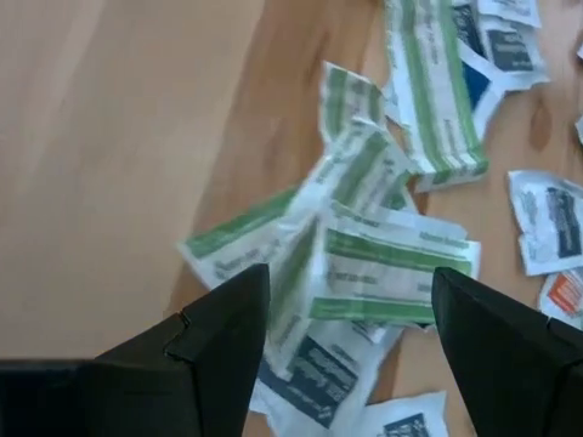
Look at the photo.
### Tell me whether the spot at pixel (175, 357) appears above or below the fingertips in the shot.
Below.

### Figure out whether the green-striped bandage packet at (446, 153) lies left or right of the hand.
Right.

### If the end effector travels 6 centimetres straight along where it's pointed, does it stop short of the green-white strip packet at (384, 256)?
Nope.

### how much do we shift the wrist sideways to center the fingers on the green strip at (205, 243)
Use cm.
5 centimetres left.

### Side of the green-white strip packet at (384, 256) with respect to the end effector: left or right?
Right.

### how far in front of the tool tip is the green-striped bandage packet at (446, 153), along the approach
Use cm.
~7 centimetres.

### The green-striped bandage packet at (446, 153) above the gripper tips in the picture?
Yep.

